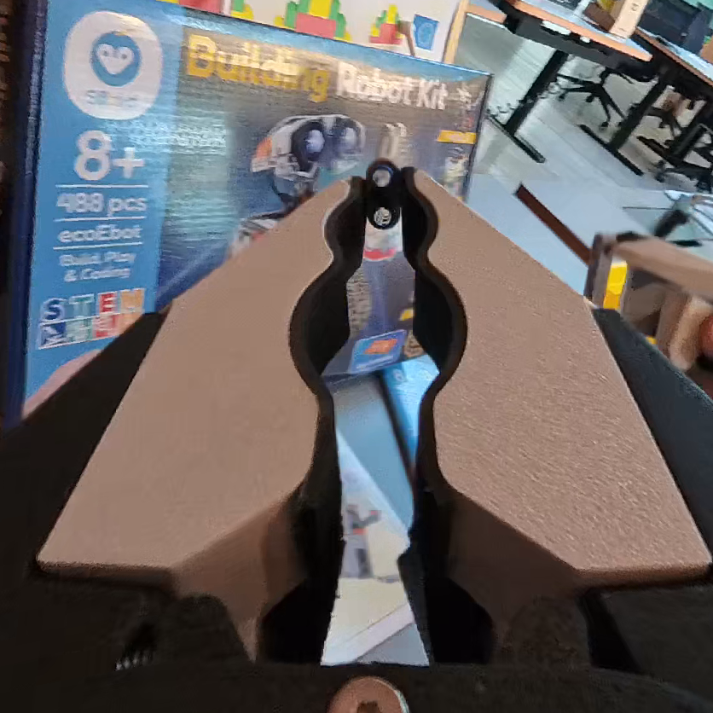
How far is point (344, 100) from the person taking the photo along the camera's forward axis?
14.68 inches

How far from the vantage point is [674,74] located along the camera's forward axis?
417.8 cm

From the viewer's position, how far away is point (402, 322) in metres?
0.505

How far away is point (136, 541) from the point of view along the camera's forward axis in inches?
2.84

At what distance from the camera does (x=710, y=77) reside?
12.851ft

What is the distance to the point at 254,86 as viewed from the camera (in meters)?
0.329

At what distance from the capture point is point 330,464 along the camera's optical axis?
8.2 centimetres

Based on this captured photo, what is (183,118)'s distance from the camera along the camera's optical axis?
1.015ft

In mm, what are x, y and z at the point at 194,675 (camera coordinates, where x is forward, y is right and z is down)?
(59, -12, 23)

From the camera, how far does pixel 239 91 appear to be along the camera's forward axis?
1.061 ft
